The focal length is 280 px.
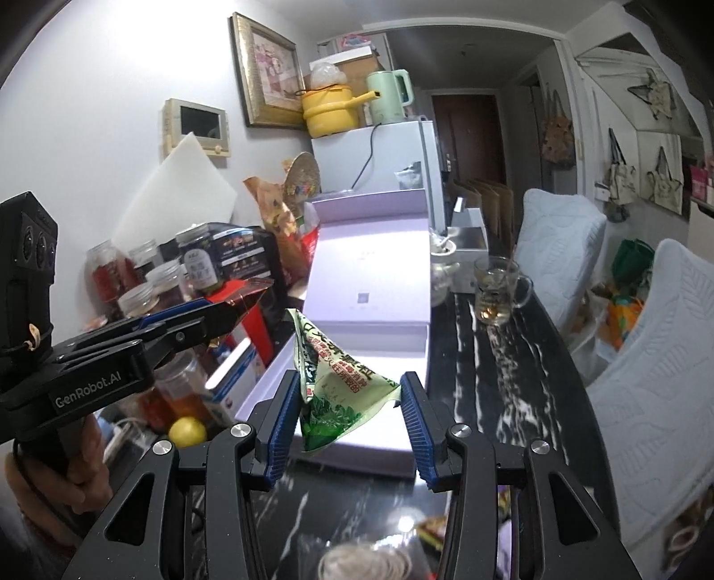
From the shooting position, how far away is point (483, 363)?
38.9cm

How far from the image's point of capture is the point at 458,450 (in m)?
0.068

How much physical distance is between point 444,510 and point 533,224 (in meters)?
0.860

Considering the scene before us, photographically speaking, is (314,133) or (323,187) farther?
(323,187)

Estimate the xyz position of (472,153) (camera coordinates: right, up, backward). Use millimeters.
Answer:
(1659, 2069, -3086)

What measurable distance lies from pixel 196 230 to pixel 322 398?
380 mm

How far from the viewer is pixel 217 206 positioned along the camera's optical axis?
0.607 meters

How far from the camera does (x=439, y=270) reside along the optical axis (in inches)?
19.45

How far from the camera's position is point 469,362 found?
0.399 m

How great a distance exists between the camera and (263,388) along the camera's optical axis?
1.191 ft

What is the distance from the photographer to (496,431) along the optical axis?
28.0 centimetres

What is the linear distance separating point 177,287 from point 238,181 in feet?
1.711

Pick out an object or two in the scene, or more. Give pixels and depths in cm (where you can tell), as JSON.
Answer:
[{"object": "red sachet", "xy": [247, 296], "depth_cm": 15.8}, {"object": "black marble table", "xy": [504, 379], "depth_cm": 34.8}, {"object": "glass mug", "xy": [497, 289]}, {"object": "box lid", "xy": [370, 267], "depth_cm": 47.8}, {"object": "yellow lemon", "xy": [186, 431], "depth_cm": 29.7}, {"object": "crumpled green snack packet", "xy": [332, 392], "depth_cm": 11.4}]

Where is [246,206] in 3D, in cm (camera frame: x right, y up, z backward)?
(-32.2, 30.3, -76.8)

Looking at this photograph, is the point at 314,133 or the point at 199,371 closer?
the point at 199,371

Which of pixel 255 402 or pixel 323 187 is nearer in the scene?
pixel 255 402

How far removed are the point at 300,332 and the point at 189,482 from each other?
86mm

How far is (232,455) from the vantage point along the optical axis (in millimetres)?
62
